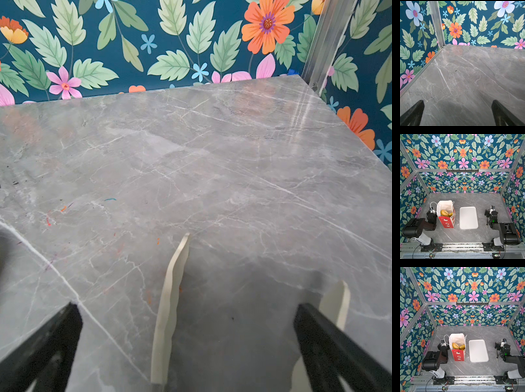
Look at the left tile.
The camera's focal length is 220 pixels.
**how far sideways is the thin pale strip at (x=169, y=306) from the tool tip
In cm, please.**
Left: 1.1 cm.

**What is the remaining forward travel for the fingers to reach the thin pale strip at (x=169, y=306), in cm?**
Roughly 4.7 cm.

